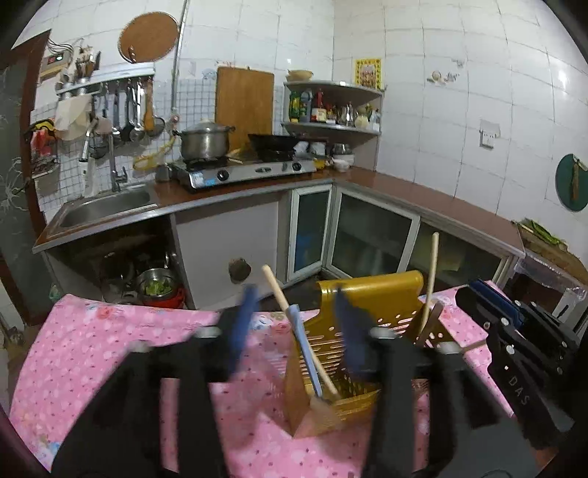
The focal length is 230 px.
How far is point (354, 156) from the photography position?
5.790 ft

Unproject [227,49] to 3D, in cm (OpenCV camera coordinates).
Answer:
(-42.6, -118.8, 105.6)

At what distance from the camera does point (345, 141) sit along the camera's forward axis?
1738 mm

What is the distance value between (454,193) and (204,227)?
1.52m

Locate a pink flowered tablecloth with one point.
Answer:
(110, 342)

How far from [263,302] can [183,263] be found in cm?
58.3

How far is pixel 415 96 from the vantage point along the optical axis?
122.0 cm

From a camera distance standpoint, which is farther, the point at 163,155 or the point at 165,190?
the point at 163,155

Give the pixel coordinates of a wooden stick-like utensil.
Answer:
(276,290)

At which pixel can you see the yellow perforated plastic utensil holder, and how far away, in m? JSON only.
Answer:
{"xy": [368, 298], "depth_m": 0.184}

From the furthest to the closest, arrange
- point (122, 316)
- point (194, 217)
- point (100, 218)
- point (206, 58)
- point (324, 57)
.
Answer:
point (324, 57) > point (206, 58) > point (194, 217) > point (100, 218) > point (122, 316)

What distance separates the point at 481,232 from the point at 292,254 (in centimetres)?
101.2

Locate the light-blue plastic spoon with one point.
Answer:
(305, 349)

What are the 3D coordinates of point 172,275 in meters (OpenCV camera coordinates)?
(-0.619, 0.210, 1.035)

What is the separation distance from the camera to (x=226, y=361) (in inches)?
2.61

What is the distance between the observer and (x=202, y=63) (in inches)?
39.77

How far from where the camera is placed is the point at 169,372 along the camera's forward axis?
61 mm

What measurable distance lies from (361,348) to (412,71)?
71.61 inches

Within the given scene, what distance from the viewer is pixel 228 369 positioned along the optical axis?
64 millimetres

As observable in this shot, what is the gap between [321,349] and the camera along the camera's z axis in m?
0.21

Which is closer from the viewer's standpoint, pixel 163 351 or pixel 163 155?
pixel 163 351
